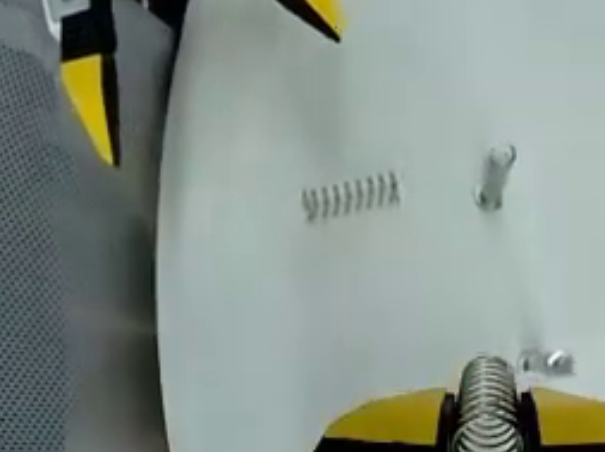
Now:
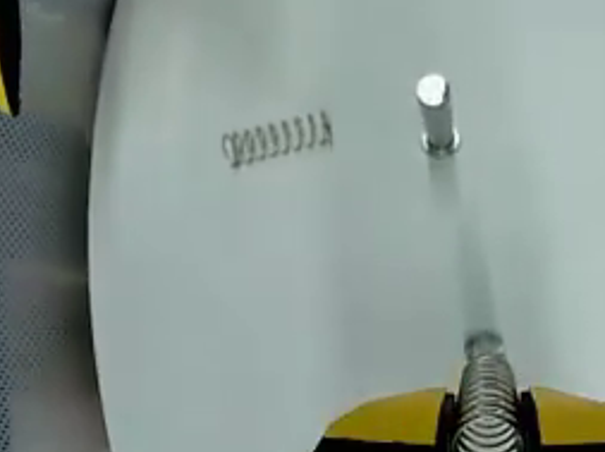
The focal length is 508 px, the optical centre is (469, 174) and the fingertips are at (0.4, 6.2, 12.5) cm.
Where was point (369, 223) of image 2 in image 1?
[435, 266]
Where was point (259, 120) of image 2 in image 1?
[335, 179]
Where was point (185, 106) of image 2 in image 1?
[259, 165]
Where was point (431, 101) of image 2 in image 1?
[502, 161]
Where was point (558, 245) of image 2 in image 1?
[588, 281]
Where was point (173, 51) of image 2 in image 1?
[243, 114]
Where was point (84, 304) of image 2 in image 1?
[152, 351]
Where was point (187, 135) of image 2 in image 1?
[263, 191]
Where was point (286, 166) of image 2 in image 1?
[358, 221]
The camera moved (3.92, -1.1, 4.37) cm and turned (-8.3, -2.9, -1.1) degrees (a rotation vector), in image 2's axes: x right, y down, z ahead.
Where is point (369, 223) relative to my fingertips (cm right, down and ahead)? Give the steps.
Same point in image 1: (435, 266)
Lens distortion: small
Corrected for the turn = (435, 266) rotated by (8.3, 2.9, 1.1) degrees = (460, 191)
Disparity in x = 460 - 369 = 91 px
Pixels from centre = 460 - 469 = -9 px
Depth = (focal length · move right - pixels from centre · move ahead) / disparity = (508 · 3.92 - (-9) · 4.37) / 91 = (1991.36 - (-39.33)) / 91 = 2030.69 / 91 = 22.3 cm
Right of the camera = (x - centre x) · depth / focal length = (369 - 469) · 22.3 / 508 = -4.4 cm
Down from the camera = (y - centre y) · depth / focal length = (223 - 174) · 22.3 / 508 = 2.2 cm
From the fingertips = (right, down, depth) - fingertips = (-4.4, 2.2, 22.3) - (0.4, 6.2, 12.5) = (-4.8, -4.0, 9.8) cm
Between the fingers? no
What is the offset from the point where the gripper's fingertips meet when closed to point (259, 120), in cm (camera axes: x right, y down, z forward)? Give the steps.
Same point in image 1: (335, 179)
Lens distortion: too large to triangulate
Estimated depth ≈ 22.6 cm
Right of the camera ≈ -10.0 cm
Down from the camera ≈ -2.6 cm
From the fingertips = (right, down, depth) - fingertips = (-10.0, -2.6, 22.6) - (0.4, 6.2, 12.5) = (-10.4, -8.8, 10.1) cm
Between the fingers? no
